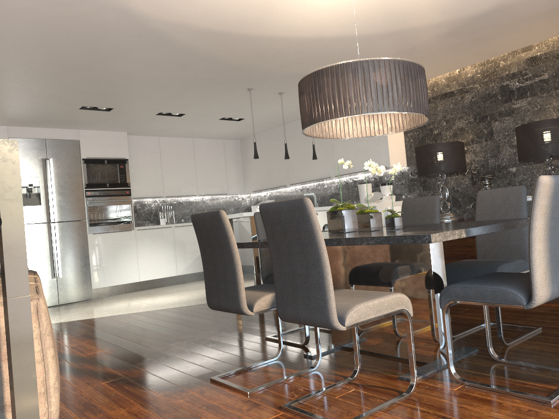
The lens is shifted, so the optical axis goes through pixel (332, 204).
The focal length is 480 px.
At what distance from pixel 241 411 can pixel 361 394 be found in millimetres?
577

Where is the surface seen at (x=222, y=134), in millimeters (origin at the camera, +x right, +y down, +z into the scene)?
(-1925, -1239, 8462)

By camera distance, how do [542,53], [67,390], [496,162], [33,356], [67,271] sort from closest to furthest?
1. [33,356]
2. [67,390]
3. [542,53]
4. [496,162]
5. [67,271]

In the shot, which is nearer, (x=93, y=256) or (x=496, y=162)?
(x=496, y=162)

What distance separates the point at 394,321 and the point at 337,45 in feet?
9.35

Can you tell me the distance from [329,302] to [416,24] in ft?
10.2

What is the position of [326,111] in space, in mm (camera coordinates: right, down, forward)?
(-31, -524, 2699)

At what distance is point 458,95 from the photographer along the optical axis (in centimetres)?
601

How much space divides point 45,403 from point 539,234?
7.41 feet

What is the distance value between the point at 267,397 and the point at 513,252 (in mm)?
1873

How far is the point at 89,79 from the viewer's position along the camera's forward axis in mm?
4912

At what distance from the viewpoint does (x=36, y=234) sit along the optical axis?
6591 millimetres

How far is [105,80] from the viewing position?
16.3ft

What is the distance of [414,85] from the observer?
2733 millimetres

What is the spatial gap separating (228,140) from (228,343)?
599cm

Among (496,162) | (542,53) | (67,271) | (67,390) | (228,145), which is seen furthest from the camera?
(228,145)

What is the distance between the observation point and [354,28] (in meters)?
4.21

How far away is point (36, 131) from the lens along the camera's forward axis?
669cm

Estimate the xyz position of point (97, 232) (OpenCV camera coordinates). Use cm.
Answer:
(-348, 41, 712)

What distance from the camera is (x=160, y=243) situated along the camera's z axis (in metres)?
7.73

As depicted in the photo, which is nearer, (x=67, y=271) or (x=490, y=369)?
(x=490, y=369)

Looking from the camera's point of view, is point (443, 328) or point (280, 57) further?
point (280, 57)

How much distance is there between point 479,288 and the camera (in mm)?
2239
